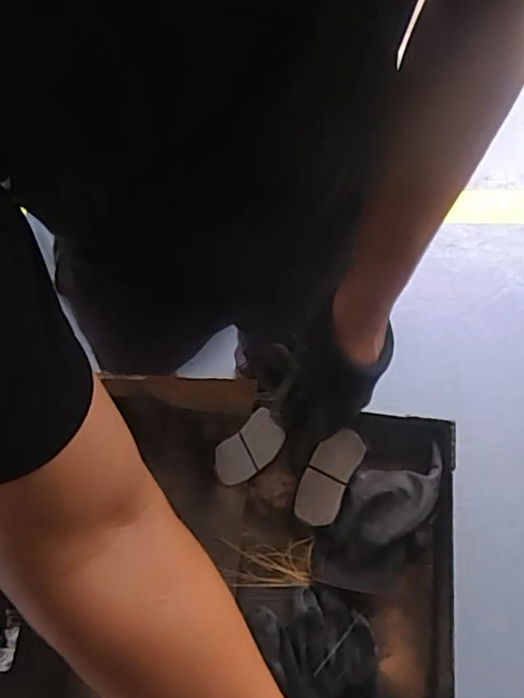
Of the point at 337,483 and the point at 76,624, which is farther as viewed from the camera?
the point at 337,483

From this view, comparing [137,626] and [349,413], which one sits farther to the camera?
[349,413]

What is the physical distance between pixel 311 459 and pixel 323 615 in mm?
144

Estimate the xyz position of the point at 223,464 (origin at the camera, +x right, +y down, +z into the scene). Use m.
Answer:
(-0.037, 0.112, 0.543)

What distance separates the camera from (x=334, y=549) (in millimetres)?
542

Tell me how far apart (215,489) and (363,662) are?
0.207 meters

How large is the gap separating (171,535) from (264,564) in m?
0.251

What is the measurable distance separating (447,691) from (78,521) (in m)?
0.414

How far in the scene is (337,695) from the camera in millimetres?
486

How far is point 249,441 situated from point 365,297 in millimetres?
178

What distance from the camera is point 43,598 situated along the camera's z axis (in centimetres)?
26.8

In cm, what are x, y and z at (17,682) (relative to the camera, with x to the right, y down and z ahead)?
(-21.9, 29.9, 50.3)

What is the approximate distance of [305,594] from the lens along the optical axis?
53.6 centimetres

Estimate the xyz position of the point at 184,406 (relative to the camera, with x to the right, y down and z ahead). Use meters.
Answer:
(-0.079, 0.058, 0.570)

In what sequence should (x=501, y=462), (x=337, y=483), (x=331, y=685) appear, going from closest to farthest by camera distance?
(x=331, y=685), (x=337, y=483), (x=501, y=462)

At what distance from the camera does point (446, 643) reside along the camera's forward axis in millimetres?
509

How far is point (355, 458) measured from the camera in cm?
55.9

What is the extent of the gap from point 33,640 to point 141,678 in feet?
0.946

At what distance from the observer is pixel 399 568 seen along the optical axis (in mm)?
549

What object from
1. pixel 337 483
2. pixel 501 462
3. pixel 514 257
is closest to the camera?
pixel 337 483

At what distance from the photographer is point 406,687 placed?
1.711 feet

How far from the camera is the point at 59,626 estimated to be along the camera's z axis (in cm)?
27.5

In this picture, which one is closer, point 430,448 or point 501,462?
point 430,448
